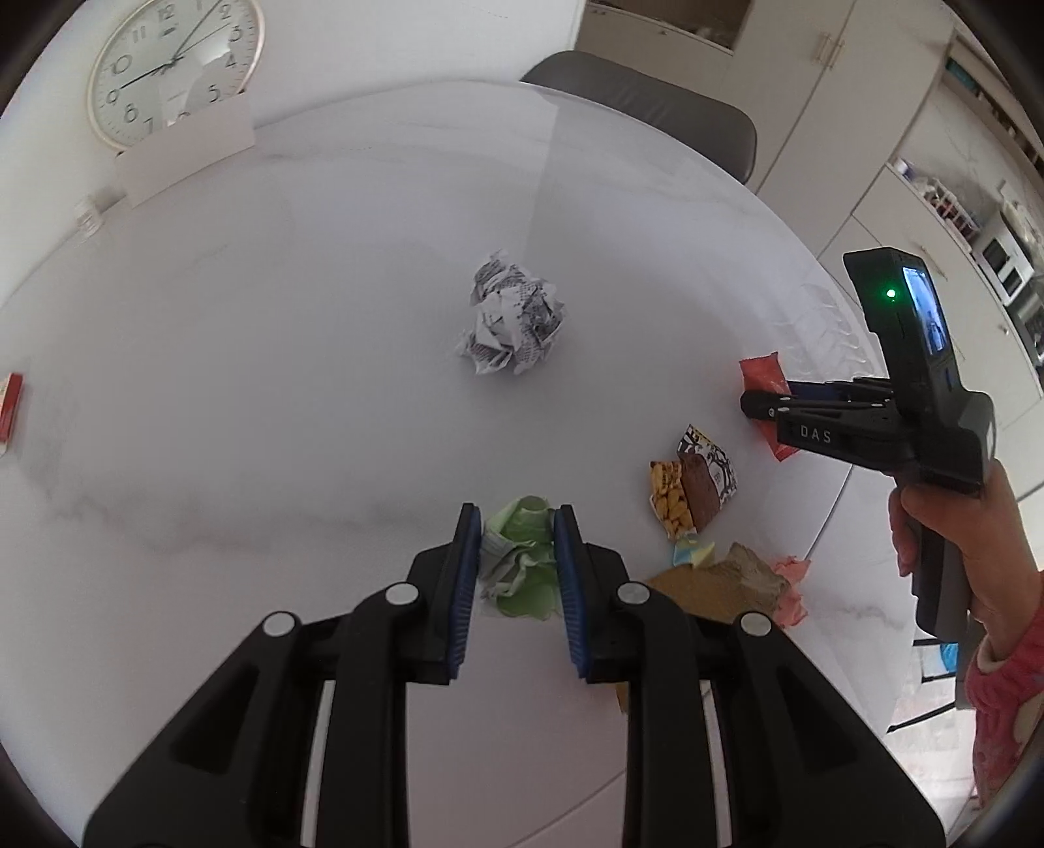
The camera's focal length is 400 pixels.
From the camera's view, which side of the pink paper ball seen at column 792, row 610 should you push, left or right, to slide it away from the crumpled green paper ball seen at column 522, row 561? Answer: left
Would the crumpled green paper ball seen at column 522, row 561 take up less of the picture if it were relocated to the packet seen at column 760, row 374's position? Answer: yes
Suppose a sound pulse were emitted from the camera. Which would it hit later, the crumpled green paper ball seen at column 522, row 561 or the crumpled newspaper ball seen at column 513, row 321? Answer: the crumpled newspaper ball
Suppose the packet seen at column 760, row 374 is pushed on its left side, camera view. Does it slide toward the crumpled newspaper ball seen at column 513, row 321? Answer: no
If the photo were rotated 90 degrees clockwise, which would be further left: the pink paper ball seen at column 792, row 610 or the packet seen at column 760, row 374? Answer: the pink paper ball
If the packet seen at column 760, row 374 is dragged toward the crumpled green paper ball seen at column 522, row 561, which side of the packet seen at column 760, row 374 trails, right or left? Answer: right
